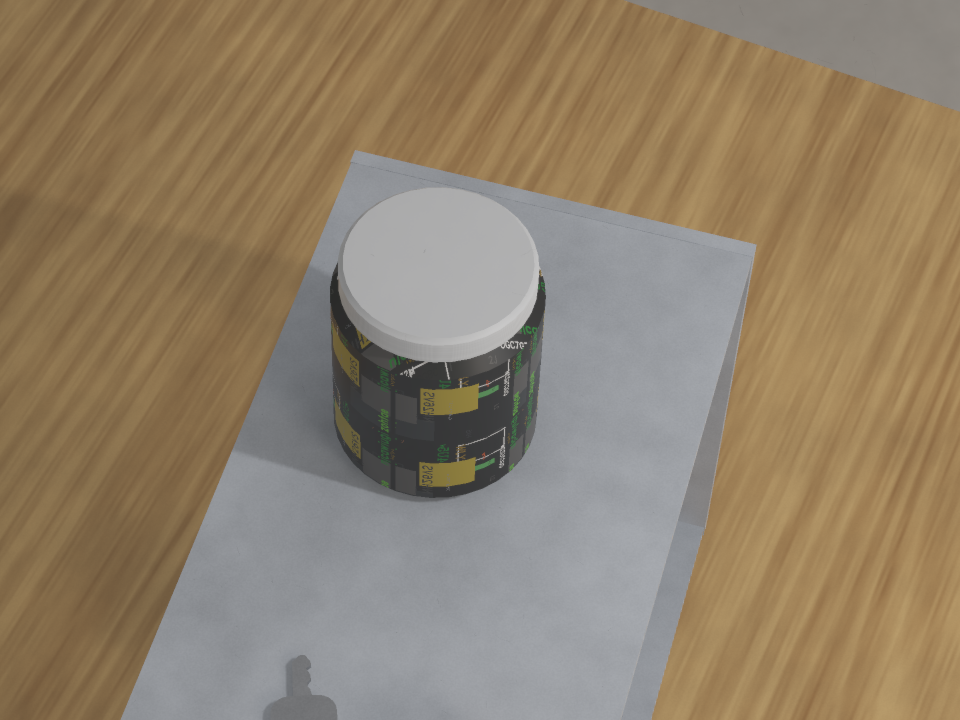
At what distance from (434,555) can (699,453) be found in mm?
264

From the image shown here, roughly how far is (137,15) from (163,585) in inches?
15.76

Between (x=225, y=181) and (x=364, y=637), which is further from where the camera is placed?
(x=225, y=181)

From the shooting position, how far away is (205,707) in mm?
1035

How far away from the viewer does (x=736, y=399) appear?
1.416m

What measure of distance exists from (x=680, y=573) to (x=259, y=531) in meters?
0.325

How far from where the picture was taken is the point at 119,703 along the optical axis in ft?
4.254

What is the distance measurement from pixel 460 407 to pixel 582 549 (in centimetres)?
9.0

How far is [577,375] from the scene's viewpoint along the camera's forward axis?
3.725 ft

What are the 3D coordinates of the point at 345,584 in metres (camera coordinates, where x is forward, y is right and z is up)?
(1.070, -0.055, -0.092)

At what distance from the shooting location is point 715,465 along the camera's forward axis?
1312 mm

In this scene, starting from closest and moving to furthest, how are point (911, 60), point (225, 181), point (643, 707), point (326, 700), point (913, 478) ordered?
point (326, 700) → point (643, 707) → point (913, 478) → point (225, 181) → point (911, 60)

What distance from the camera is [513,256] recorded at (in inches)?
40.67

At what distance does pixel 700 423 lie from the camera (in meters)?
1.122

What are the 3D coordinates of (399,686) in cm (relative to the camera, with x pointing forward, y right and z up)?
(104.3, -3.2, -13.0)

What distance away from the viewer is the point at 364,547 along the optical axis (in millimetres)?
1081

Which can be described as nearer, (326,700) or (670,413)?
(326,700)
